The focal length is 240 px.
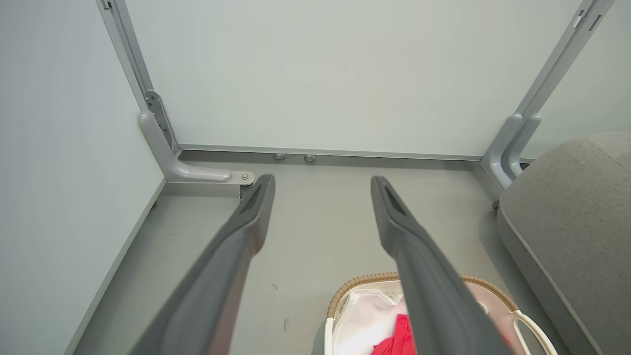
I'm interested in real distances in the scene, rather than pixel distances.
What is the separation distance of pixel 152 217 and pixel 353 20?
70.3cm

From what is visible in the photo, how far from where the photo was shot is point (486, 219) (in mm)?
704

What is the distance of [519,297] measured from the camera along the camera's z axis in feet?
1.744

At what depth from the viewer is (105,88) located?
1.314 ft

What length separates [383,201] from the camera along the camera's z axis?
0.335 ft

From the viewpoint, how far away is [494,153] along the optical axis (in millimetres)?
752

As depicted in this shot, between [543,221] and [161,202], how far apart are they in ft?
3.025

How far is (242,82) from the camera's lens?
0.604 m

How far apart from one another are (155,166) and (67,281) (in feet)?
1.014

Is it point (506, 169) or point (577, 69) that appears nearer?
point (577, 69)

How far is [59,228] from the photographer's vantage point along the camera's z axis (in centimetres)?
32.1

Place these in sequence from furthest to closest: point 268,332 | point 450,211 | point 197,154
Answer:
1. point 197,154
2. point 450,211
3. point 268,332

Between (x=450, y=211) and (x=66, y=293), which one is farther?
(x=450, y=211)

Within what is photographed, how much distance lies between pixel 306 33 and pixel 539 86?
64.2cm

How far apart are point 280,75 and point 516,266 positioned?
2.510 ft

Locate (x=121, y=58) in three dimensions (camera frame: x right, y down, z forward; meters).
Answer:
(-0.372, -0.243, 0.435)

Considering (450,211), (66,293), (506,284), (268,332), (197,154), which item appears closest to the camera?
(66,293)

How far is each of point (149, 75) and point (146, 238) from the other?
0.410m

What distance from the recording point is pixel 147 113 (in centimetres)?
50.7

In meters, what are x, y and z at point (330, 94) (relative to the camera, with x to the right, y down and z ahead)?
(0.036, -0.242, 0.631)

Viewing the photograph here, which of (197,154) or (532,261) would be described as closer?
(532,261)

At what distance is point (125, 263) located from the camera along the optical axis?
54.0 cm

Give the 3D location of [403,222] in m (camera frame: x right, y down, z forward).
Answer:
(0.033, 0.014, 0.091)
